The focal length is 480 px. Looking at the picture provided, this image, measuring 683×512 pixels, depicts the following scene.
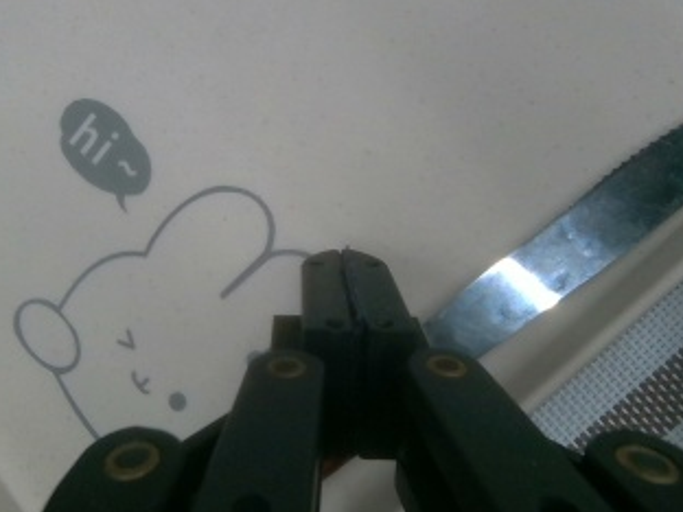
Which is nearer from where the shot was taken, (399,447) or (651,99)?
(399,447)

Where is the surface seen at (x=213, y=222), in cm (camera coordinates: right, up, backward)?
(-3.2, 0.9, -11.7)

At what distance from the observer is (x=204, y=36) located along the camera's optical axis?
0.399 feet

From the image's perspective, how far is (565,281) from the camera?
0.111 meters

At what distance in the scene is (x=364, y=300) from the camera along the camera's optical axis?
0.267 ft

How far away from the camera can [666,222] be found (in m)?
0.112

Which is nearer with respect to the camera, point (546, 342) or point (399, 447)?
point (399, 447)

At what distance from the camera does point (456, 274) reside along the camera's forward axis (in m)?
0.115

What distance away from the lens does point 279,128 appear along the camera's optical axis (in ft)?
0.390

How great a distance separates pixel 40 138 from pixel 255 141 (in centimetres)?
5.9

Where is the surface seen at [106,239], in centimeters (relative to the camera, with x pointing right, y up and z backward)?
(-6.1, 0.4, -11.8)

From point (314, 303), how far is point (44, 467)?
0.091 m

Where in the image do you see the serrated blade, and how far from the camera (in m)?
(600, 217), 0.112 m

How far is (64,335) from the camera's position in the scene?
0.381 feet

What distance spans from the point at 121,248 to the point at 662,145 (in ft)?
0.428

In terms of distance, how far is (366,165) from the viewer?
4.63 inches

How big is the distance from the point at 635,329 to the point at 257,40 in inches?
4.48

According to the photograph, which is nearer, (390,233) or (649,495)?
(649,495)
